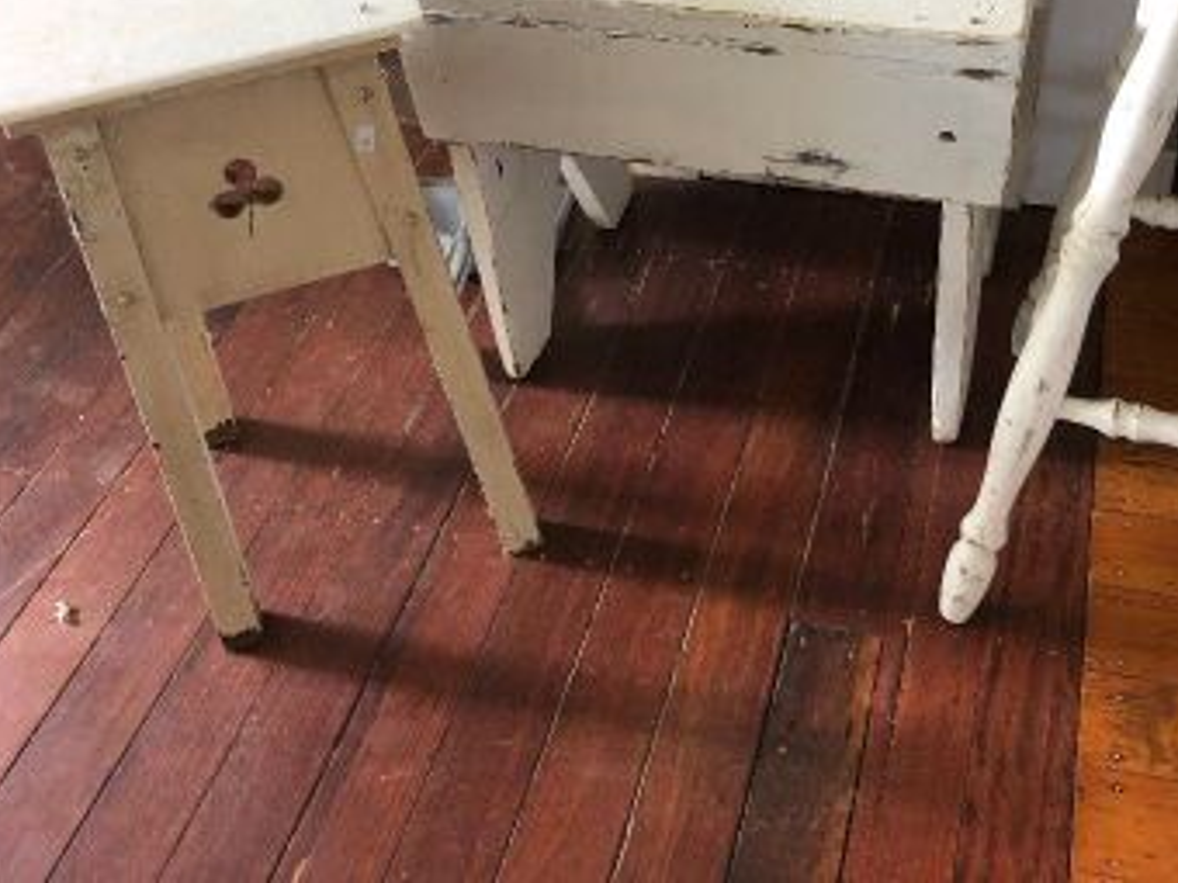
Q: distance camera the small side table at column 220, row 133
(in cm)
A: ~170.3 centimetres
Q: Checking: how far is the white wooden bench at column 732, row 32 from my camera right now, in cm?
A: ~182.8 centimetres
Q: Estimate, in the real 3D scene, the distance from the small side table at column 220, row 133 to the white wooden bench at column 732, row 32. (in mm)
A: ~428 millimetres
